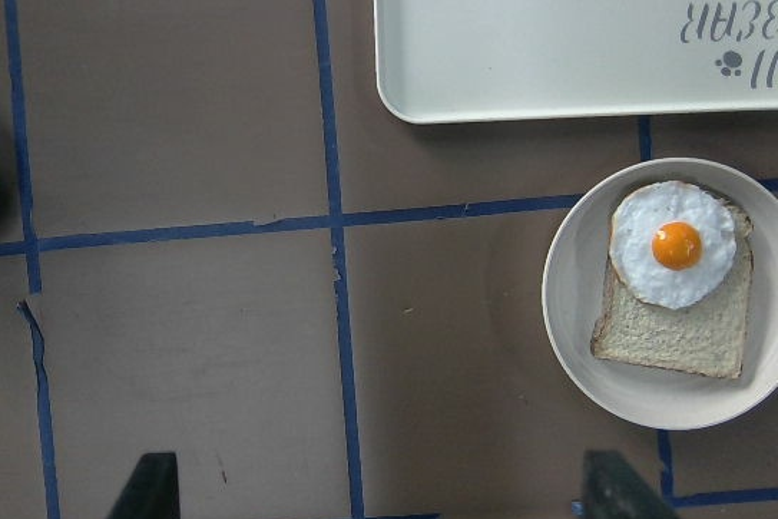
Prompt: Which way, right or left, should the fried egg at (671, 243) be pushed, as seen from the camera, to bring it to the middle of the picture?
[A] left
[B] right
Response: A

Prompt: Which side of the fried egg at (671, 243) would you tap to send it away from the middle of the picture, right or left?
[A] right
[B] left
Response: B

